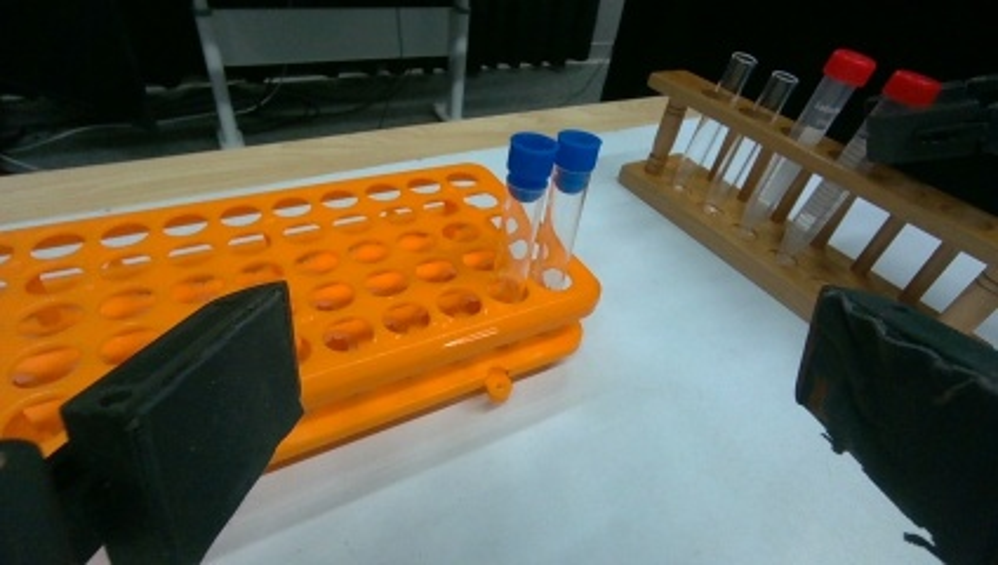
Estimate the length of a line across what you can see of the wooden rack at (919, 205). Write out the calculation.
Physical size ≈ 8.4 cm
Edges: (774, 296), (836, 164)
Size in pixels = sqrt((836 - 774)^2 + (296 - 164)^2) = 146 px
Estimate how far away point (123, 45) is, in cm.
123.2
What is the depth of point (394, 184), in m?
0.268
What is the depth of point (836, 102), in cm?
26.9
